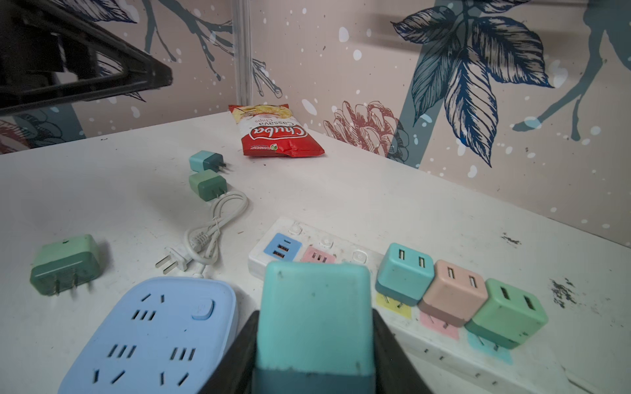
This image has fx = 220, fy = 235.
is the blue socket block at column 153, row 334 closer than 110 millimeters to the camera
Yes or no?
No.

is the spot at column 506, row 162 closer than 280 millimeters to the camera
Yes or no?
No.

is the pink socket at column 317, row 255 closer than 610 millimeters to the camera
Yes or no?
Yes.

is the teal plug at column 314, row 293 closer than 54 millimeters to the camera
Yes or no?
No.

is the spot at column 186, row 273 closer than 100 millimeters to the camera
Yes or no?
No.

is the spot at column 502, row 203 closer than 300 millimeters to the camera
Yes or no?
No.

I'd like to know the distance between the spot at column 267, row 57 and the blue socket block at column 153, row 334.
approx 762 millimeters

